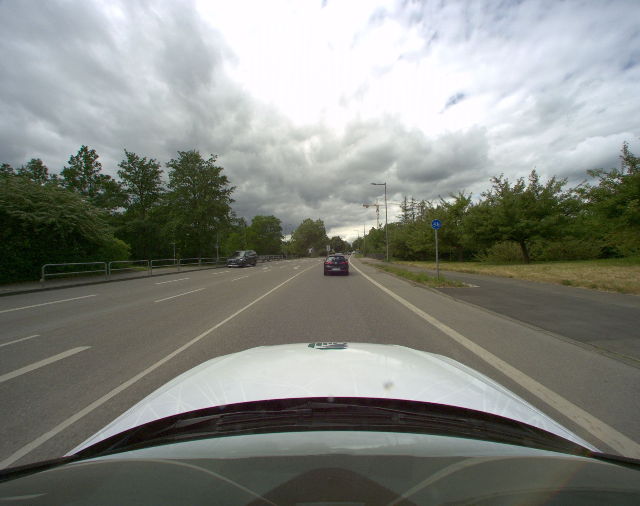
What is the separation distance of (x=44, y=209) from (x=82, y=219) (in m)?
1.59

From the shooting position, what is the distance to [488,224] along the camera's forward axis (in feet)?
50.6

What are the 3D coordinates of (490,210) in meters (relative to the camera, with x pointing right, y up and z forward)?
(11.70, 2.83, 16.87)

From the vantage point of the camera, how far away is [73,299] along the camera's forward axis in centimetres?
805

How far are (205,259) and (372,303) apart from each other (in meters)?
34.9

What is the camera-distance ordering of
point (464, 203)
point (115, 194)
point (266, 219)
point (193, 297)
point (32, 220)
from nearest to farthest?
point (193, 297), point (32, 220), point (464, 203), point (115, 194), point (266, 219)

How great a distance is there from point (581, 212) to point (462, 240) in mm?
9116

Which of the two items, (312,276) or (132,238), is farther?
(132,238)

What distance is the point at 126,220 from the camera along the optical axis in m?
30.4

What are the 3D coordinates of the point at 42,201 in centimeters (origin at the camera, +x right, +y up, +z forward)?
(-1614, 282, 1372)

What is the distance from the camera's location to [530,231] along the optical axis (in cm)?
1409

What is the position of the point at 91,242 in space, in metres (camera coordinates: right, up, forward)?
(-15.84, 0.64, 16.26)

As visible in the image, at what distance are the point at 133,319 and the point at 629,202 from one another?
16.6 m

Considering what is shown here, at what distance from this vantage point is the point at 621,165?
10366mm

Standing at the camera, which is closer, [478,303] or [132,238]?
[478,303]

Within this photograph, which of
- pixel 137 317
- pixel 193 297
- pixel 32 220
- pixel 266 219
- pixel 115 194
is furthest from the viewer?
pixel 266 219

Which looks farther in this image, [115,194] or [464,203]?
[115,194]

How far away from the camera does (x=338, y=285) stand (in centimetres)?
1094

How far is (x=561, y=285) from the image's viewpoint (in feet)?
27.9

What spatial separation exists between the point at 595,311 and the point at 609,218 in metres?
8.58

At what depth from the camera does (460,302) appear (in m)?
6.95

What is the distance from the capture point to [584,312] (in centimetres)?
527

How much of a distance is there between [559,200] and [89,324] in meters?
21.2
